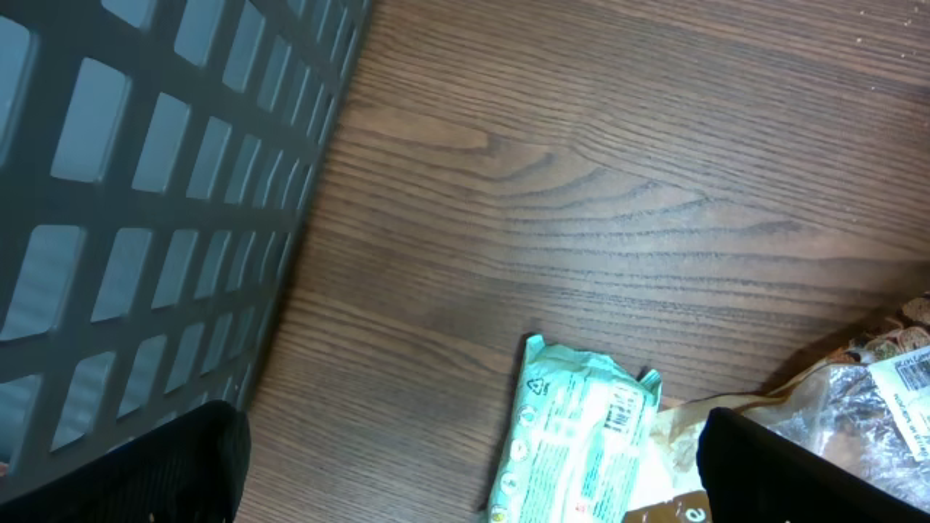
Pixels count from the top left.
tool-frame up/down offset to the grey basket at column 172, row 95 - 57mm up.
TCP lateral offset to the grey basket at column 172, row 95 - 78mm left.
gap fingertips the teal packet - 181mm.
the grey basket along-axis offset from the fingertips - 62mm.
